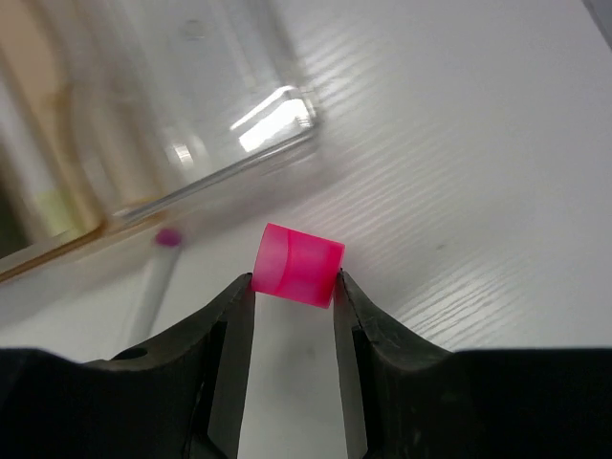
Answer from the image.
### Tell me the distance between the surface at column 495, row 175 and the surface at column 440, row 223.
34 mm

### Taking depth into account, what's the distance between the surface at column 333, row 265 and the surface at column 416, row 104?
92 mm

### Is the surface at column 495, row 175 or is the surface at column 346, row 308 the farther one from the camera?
the surface at column 495, row 175

